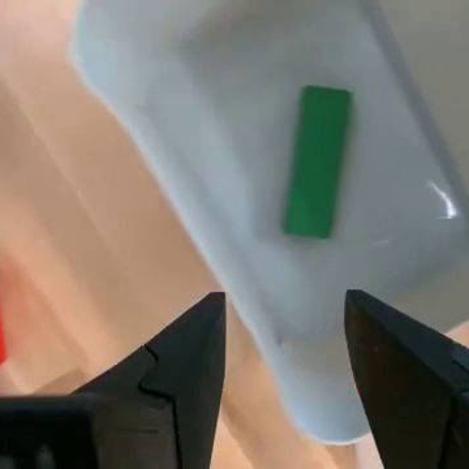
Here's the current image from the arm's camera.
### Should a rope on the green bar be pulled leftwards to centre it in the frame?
yes

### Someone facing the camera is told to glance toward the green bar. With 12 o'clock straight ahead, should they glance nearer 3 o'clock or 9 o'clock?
9 o'clock

